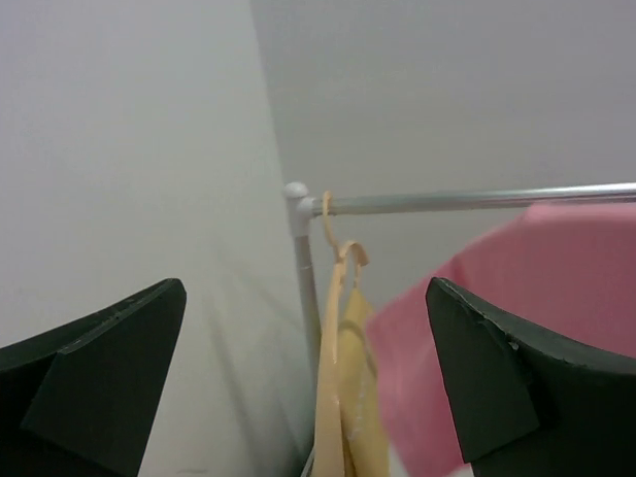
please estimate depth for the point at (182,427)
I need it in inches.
Close to 21.5 in.
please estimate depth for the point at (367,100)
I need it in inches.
Close to 29.1 in.
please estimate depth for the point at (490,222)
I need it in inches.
Close to 28.6 in.
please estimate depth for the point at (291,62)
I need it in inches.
Close to 29.9 in.
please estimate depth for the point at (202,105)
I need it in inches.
Close to 24.4 in.
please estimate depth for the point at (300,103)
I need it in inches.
Close to 30.7 in.
